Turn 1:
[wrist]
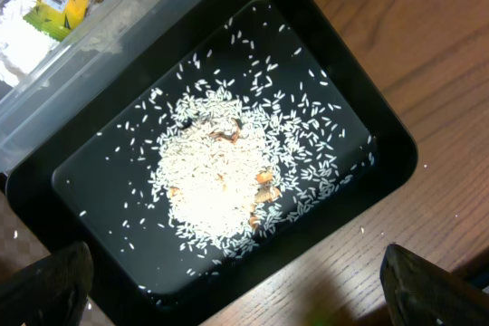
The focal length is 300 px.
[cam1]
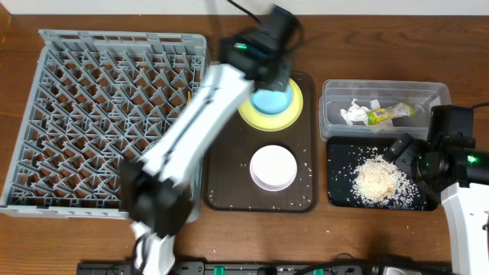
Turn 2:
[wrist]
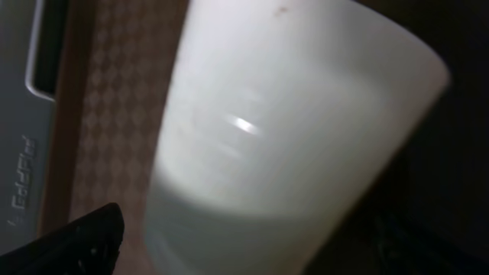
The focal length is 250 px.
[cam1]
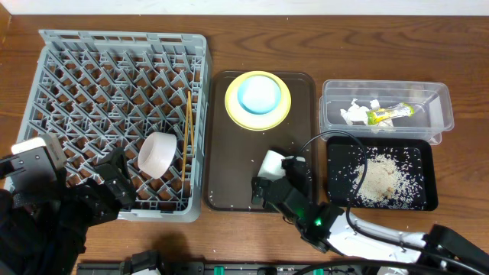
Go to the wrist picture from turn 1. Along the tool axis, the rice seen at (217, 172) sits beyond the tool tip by 15.0 centimetres.
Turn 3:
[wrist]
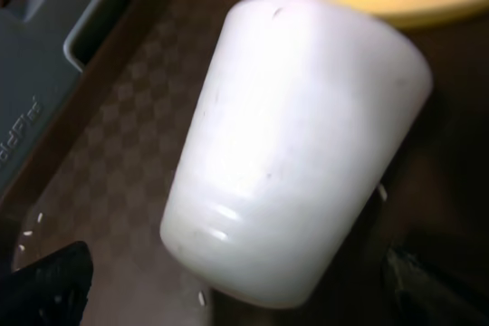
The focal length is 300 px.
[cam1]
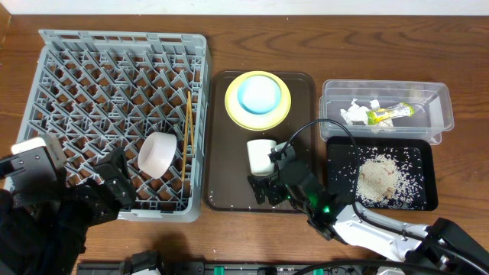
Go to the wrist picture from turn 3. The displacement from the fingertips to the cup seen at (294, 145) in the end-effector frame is 1.7 centimetres right, 4.2 centimetres up and 0.2 centimetres forward.
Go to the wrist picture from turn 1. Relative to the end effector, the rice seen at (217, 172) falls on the left.
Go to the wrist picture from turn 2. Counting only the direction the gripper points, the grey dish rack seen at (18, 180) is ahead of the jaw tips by 7.0 centimetres.
